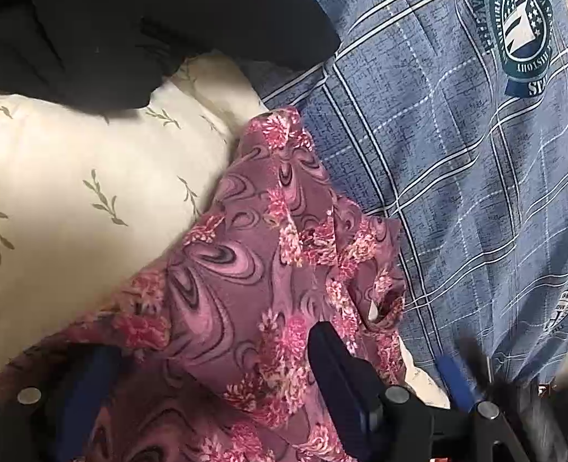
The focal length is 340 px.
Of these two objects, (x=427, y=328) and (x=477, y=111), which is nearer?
(x=477, y=111)

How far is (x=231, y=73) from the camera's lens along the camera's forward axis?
231mm

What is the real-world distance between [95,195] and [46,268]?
0.134 feet

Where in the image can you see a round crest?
[522,22]

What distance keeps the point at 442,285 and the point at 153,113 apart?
0.374 metres

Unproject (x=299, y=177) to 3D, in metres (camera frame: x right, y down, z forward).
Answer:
(0.011, -0.037, 0.234)

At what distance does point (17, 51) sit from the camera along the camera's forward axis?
0.326 feet

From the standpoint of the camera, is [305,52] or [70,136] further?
[305,52]

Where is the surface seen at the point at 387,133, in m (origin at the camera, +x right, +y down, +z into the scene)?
(0.091, -0.083, 0.273)

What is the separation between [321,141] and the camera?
0.278 m

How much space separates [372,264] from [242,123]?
167mm

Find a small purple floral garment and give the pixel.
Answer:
(254, 319)

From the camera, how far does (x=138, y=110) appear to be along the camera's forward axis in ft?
0.548

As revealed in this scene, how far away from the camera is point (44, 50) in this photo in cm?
10.9

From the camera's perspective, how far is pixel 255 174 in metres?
0.185

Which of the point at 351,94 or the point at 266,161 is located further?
the point at 351,94

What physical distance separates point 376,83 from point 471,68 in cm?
9.5

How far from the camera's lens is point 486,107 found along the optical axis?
0.257 m

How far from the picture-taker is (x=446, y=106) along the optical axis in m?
0.258
